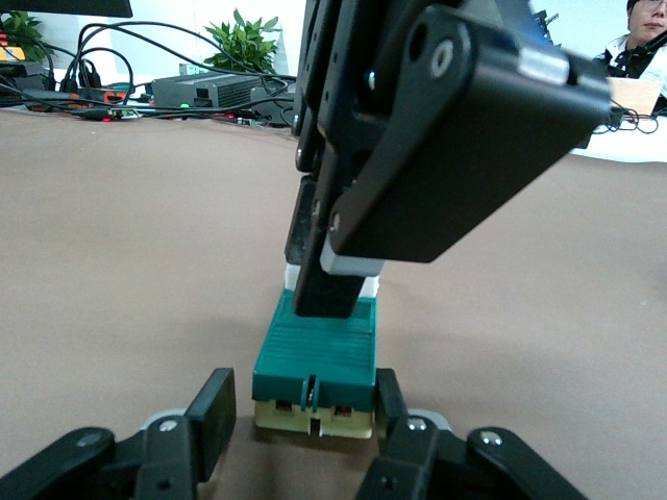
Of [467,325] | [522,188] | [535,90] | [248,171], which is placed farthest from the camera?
[248,171]

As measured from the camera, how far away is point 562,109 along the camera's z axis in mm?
75

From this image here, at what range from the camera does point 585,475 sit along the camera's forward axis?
0.143m

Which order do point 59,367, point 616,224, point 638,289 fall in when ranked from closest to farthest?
point 59,367 → point 638,289 → point 616,224

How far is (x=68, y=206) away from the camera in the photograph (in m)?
0.325

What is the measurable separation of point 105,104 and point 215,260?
21.58 inches

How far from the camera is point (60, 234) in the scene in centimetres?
28.2

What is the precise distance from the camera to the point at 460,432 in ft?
0.513

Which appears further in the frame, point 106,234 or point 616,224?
point 616,224

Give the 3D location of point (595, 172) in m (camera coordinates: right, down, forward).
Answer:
(0.334, -0.106, 0.516)

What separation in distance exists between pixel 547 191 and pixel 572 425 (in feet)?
1.091

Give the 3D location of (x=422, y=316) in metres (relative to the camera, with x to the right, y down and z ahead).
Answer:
(0.048, 0.034, 0.223)

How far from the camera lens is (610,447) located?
155 millimetres

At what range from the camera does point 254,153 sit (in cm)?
49.7

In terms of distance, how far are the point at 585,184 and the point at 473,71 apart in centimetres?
48.1

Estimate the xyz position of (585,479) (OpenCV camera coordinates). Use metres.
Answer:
(0.088, 0.080, 0.142)

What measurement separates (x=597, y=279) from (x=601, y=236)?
8.4cm

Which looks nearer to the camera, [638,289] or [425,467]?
[425,467]

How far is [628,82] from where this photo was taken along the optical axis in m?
1.006

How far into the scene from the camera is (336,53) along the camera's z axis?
11.2 cm

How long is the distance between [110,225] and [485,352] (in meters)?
0.272

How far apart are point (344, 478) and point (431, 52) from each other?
0.131 m

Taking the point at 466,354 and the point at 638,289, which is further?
the point at 638,289
